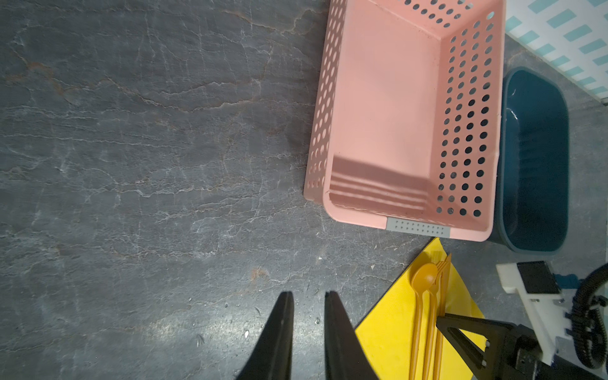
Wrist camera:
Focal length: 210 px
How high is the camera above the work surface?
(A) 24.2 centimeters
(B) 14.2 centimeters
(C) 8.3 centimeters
(A)
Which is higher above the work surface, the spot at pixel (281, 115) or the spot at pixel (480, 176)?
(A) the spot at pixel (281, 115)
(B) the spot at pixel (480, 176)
(B)
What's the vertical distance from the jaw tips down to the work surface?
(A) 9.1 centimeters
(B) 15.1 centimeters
(B)
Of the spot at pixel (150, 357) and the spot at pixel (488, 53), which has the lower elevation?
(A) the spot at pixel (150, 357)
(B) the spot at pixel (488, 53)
(A)
